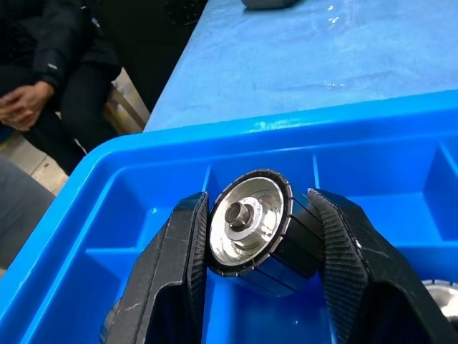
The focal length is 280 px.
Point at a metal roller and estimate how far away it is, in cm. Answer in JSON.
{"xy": [265, 239], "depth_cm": 7.7}
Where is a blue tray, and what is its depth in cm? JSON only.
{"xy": [385, 154], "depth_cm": 12.8}
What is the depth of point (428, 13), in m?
0.273
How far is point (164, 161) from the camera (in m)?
0.148
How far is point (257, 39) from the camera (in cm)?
34.9
